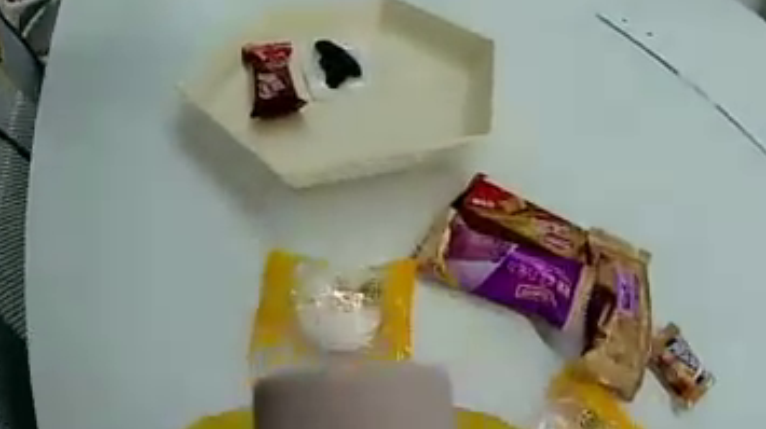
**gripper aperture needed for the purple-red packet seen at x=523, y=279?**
1.1 in

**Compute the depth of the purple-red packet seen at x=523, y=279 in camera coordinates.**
7.9 in

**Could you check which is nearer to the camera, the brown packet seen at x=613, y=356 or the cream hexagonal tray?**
The brown packet

